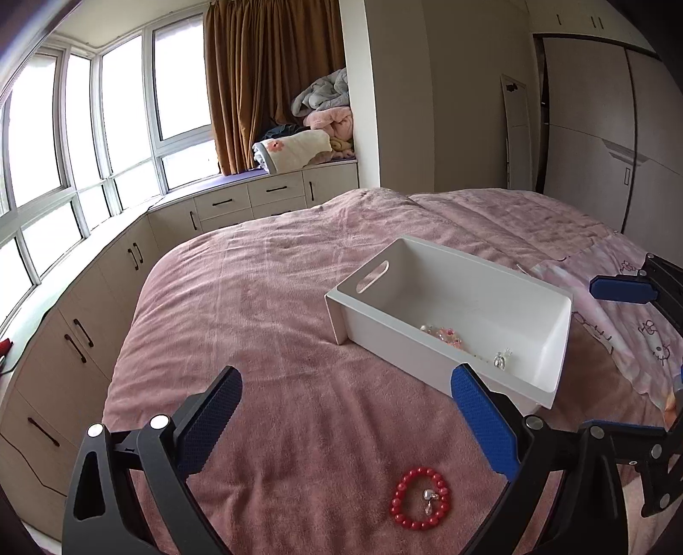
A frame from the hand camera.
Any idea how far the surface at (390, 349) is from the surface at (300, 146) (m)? 1.474
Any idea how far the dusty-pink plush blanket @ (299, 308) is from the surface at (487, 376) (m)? 0.317
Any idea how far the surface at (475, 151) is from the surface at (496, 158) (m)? 0.248
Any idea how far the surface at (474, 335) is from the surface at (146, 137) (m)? 2.499
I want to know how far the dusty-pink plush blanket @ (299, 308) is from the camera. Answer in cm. 44.0
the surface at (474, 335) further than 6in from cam yes
